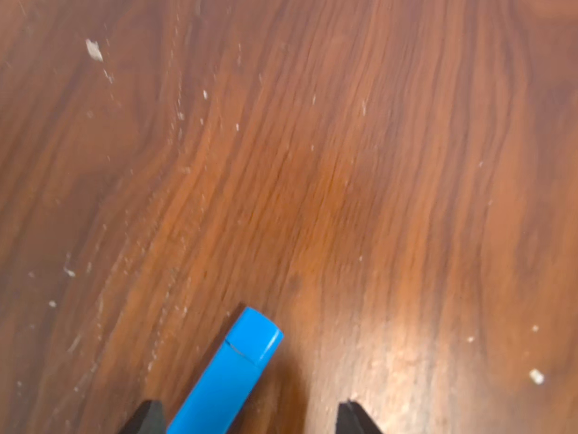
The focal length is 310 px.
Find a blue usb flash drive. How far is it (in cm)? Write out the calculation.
Pixel: (216, 399)
Edge pixels: (200, 377), (242, 403)
Size in the image = √((242 - 200)² + (403 - 377)²) = 49 px
Real size ≈ 1.7 cm
Depth = focal length · real size / size in the image = 310 · 1.7 / 49 = 10.8 cm
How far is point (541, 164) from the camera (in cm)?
13.9
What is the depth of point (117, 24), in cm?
14.6
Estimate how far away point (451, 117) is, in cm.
14.2
